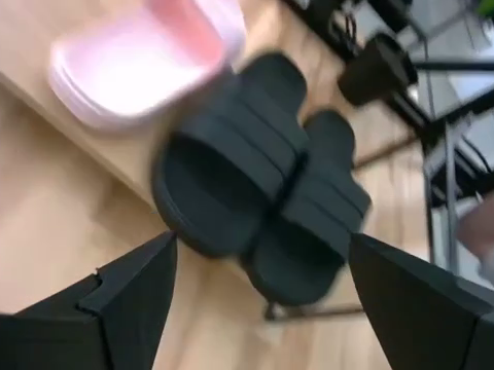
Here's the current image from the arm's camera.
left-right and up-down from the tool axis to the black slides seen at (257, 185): right by 7 mm, down by 31 mm
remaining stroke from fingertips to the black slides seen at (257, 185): 146 mm
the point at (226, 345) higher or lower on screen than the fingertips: lower
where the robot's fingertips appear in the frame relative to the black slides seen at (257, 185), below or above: below
